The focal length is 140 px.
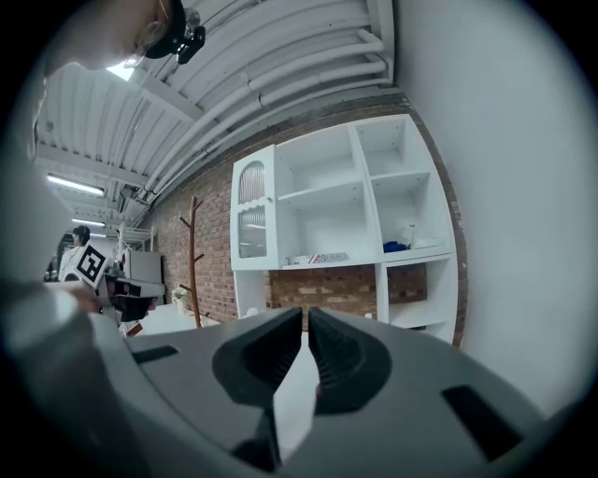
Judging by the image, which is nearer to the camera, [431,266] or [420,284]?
[431,266]

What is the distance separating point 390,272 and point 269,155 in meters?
0.91

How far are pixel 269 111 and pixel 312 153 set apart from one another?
2.444 feet

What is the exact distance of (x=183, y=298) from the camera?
4.095 ft

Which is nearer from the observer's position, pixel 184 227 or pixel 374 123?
pixel 374 123

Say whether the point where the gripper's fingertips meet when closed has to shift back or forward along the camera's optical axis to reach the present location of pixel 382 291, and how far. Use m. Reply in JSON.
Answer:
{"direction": "forward", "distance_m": 0.371}

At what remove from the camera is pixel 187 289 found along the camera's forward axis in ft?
2.18

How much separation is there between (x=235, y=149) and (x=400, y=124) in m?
1.49

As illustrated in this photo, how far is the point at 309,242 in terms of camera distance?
31.87 inches

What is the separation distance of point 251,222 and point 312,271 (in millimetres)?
464

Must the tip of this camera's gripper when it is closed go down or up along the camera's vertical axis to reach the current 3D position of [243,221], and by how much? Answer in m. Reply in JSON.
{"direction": "up", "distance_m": 0.136}

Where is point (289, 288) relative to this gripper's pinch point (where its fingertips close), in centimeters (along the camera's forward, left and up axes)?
(80.0, 8.2, -29.0)

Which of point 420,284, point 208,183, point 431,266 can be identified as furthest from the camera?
point 208,183

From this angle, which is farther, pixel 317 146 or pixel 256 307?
pixel 256 307

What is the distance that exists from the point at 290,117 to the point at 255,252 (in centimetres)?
129.3

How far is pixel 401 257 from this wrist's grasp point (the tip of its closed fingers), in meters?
0.49

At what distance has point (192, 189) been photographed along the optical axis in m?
1.53

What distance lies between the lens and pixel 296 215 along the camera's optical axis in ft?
2.73

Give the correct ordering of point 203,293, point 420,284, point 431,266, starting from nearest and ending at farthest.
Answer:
point 431,266 → point 420,284 → point 203,293

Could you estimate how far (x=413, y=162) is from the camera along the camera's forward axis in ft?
1.74

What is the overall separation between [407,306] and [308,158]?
3.176 feet

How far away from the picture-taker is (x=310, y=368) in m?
0.45

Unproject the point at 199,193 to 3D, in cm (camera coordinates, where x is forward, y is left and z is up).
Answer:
(144.7, 125.2, 53.7)

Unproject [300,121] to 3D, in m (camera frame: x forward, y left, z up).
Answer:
(1.034, 0.019, 1.025)

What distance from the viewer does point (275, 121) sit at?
1.14 meters

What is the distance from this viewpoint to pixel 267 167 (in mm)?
660

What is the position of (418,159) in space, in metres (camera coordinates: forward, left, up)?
(0.478, -0.521, 0.355)
